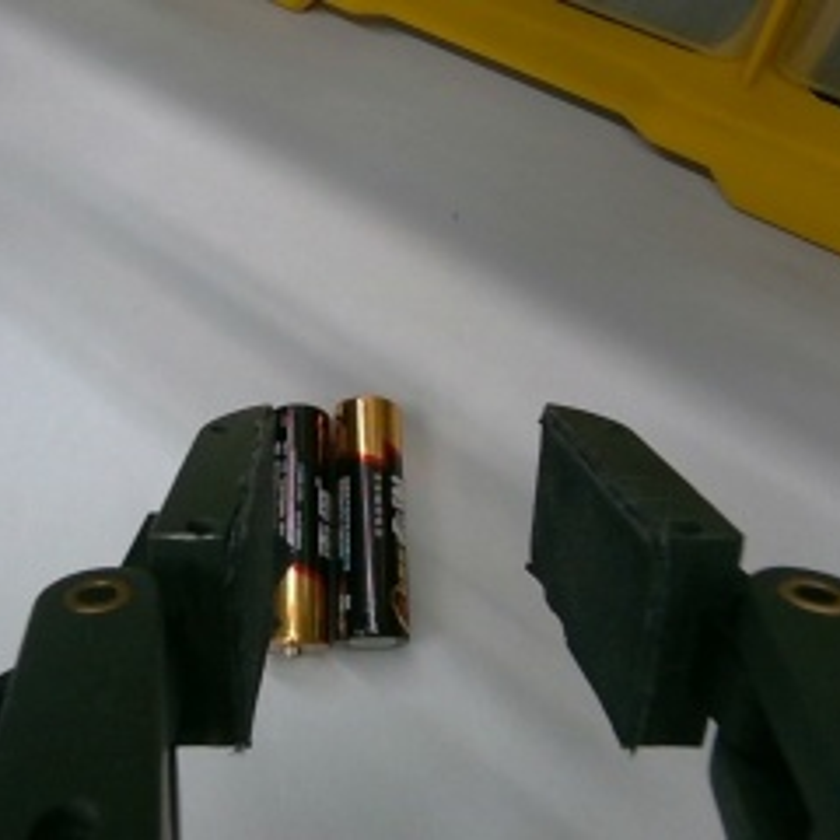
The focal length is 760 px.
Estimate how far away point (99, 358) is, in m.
0.185
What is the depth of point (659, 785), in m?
0.130
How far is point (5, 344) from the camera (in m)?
0.191
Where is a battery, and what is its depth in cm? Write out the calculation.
Position in the image: (372, 428)
Opposite edges: (365, 396), (377, 645)
Span in the image = √((377 − 365)² + (645 − 396)²) = 249 px
Physical span ≈ 5.1 cm
Depth = focal length × physical span / span in the image = 760 × 5.1 / 249 = 15.6 cm
